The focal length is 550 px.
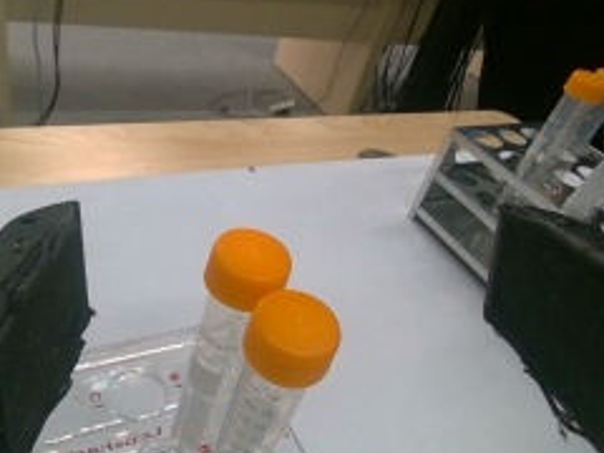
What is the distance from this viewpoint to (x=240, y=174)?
1.263ft

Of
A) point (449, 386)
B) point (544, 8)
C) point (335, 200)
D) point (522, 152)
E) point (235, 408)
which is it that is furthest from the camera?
point (544, 8)

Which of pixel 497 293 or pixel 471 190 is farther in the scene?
pixel 471 190

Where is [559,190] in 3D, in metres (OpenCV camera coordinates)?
(0.145, -0.021, 0.332)

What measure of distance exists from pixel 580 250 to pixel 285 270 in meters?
0.070

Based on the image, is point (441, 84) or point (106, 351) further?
point (441, 84)

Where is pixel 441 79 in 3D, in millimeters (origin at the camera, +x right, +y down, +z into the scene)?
(370, -397, 1531)

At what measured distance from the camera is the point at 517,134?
15.04 inches

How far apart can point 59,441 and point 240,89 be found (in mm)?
2094

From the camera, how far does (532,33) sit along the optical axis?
135.7 centimetres

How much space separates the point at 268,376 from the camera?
0.399ft

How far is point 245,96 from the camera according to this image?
2.095m

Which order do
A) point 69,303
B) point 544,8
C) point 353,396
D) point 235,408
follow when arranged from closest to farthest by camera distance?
point 69,303 → point 235,408 → point 353,396 → point 544,8

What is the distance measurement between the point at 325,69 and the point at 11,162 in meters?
1.732

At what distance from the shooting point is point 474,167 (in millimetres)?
372

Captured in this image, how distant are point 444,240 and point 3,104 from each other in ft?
4.739

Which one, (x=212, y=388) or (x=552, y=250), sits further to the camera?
(x=212, y=388)

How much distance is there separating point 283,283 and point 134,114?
69.52 inches

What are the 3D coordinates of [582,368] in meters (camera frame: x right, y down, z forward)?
(0.040, 0.020, 0.084)

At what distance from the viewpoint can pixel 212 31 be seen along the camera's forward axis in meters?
1.530

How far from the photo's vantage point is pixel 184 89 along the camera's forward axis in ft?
6.599

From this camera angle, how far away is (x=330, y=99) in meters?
1.981

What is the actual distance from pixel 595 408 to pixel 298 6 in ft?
5.446
